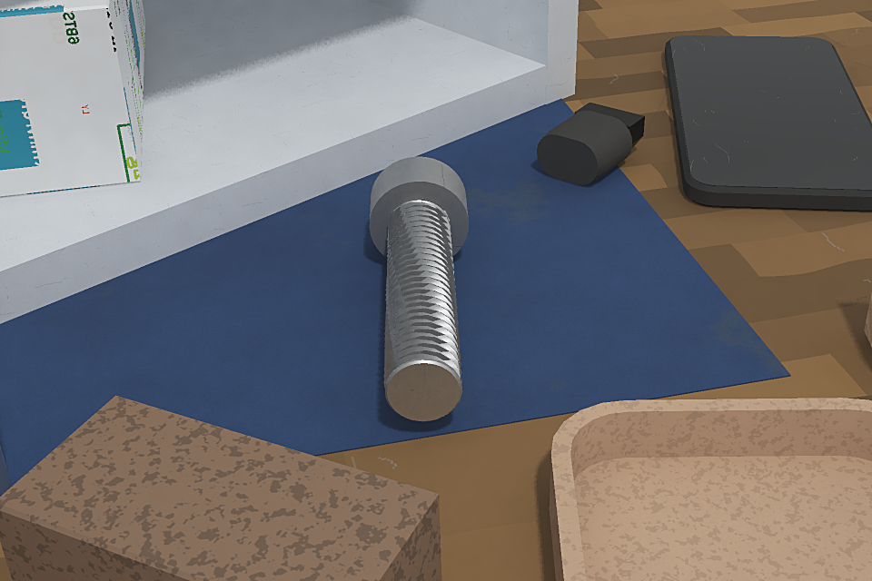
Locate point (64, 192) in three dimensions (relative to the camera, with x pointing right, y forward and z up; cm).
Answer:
(-12.3, 38.4, 3.3)

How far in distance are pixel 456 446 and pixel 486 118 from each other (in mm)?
194

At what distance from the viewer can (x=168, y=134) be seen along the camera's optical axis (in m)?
0.421

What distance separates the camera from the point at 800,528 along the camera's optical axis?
263 millimetres

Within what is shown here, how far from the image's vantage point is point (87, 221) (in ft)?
1.203

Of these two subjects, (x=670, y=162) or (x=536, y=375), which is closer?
(x=536, y=375)

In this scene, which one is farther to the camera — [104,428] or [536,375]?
[536,375]

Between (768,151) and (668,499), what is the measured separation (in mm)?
187

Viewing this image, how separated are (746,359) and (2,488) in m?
0.198

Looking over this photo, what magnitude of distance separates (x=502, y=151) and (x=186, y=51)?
0.491ft

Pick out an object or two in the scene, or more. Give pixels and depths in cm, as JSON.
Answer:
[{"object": "plug", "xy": [589, 143], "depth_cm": 40.5}, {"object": "phone", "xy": [768, 123], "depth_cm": 43.6}]

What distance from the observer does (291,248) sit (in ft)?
1.253

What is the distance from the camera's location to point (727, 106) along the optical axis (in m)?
0.450

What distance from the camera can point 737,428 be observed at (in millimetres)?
280

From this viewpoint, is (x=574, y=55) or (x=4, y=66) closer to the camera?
(x=4, y=66)

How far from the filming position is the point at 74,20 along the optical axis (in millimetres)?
356

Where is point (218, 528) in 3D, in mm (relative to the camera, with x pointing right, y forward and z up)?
(-43, 226, -47)

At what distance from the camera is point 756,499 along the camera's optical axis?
0.890 ft
